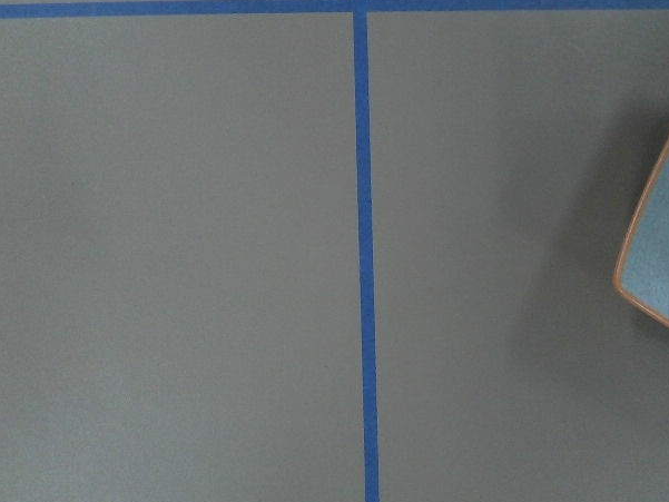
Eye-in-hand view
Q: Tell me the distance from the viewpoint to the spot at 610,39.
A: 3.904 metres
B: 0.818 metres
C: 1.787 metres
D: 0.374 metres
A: D: 0.374 metres
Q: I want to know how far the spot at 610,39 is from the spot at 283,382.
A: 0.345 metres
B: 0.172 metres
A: A: 0.345 metres
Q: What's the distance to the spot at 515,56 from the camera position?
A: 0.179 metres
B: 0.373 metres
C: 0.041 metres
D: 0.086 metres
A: B: 0.373 metres
